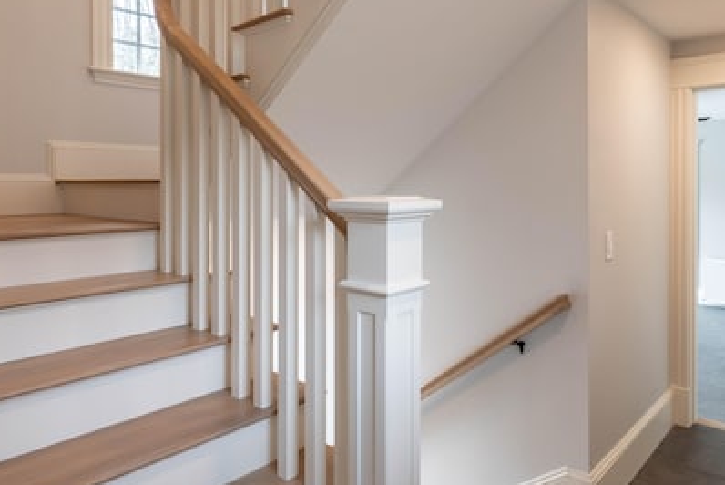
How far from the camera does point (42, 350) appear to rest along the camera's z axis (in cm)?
157

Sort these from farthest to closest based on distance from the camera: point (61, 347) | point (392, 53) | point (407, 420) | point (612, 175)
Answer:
point (612, 175), point (392, 53), point (61, 347), point (407, 420)

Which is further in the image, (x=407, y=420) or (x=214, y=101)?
(x=214, y=101)

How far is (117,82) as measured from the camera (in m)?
3.38

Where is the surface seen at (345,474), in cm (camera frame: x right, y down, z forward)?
(-4, 56, 139)

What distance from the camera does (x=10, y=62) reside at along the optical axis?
295 cm

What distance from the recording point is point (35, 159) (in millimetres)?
3095

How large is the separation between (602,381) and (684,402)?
4.02 feet

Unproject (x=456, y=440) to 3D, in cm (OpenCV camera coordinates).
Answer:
(47, 96, 276)

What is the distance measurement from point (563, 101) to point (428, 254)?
99cm

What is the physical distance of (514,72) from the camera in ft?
7.69

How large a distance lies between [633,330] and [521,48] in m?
1.48

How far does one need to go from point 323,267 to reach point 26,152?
2.48 m

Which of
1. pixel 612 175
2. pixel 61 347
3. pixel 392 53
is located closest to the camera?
pixel 61 347

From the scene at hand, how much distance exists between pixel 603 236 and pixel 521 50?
89 cm

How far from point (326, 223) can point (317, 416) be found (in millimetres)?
503

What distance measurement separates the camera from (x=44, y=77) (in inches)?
121

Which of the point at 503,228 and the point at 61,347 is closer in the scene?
the point at 61,347

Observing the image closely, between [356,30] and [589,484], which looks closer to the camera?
[356,30]

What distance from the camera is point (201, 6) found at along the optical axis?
6.78 ft

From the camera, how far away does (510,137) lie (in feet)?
7.85

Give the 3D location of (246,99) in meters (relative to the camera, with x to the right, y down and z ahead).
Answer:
(-0.34, -0.42, 1.58)

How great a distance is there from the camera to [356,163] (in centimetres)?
252
